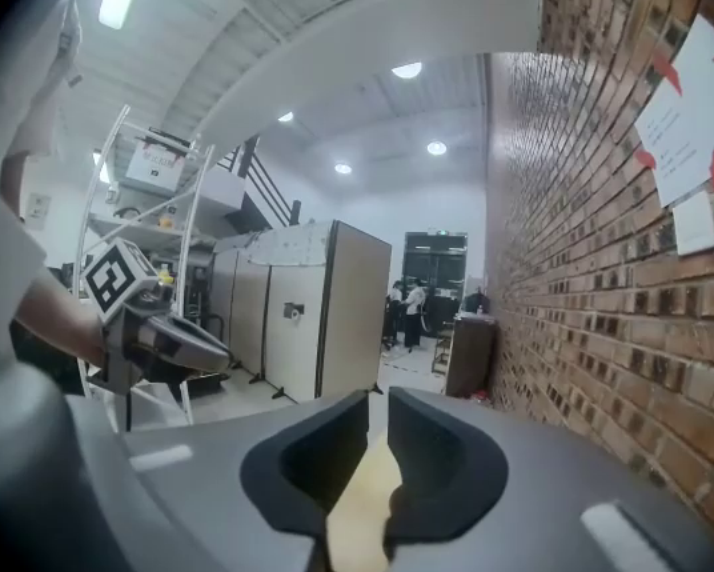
Measured from the camera, the point at 329,224 is 1.7 metres away.
Between the point at 421,174 and the point at 277,147, the one more in the foreground is the point at 277,147.
Comparing the point at 228,222 with the point at 333,232, the nearer to the camera is the point at 333,232.
When the point at 476,120 and the point at 244,299 are compared by distance to the camera, the closer is the point at 244,299.
The point at 228,222 and the point at 421,174 sit about 5.4 metres from each other.
